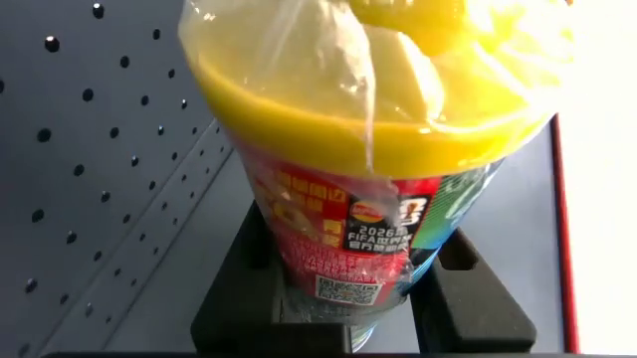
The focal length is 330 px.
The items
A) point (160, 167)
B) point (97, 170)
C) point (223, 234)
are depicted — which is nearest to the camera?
point (97, 170)

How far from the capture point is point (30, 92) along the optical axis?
0.436 feet

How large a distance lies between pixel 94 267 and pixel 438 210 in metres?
0.21

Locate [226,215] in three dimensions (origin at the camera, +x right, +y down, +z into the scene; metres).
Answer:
(-0.077, 0.026, 0.274)

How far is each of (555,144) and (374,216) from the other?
14.29 inches

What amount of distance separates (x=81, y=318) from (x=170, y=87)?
15.1 cm

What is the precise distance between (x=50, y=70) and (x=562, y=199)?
37.4cm

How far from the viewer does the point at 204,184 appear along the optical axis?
0.919 ft

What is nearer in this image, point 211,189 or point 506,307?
point 506,307

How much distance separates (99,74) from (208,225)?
14.1cm

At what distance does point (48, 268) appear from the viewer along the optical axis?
0.16 meters

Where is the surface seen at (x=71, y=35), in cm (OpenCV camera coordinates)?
(-10.9, -6.6, 14.2)

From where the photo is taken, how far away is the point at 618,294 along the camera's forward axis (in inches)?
9.87

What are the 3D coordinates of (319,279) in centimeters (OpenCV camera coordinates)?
(0.0, 2.3, 7.8)

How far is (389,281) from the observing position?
7.6 centimetres

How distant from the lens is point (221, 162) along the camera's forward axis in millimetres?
300

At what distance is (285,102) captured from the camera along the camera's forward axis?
4.7 cm

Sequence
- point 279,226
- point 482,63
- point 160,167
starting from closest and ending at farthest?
point 482,63 → point 279,226 → point 160,167

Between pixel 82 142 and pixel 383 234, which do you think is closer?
pixel 383 234

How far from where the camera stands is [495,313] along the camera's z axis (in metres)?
0.07

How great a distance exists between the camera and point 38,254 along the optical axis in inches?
6.19

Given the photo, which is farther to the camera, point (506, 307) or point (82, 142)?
point (82, 142)

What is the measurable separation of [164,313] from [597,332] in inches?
12.11
